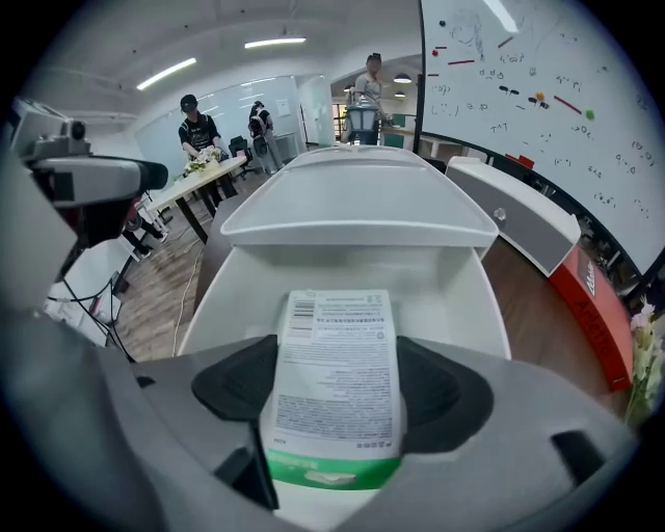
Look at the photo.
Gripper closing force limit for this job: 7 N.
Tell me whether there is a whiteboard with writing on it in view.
Yes, there is.
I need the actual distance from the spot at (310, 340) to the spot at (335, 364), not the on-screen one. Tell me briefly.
Somewhere around 1.9 cm.
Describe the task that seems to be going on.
Moving a package at a white bin
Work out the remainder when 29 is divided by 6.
5
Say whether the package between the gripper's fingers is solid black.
No, it is mostly white with a green band.
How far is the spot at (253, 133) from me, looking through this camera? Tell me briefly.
Around 262.9 cm.
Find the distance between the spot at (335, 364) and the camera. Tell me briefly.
It's 7.7 cm away.
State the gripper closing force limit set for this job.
7 N
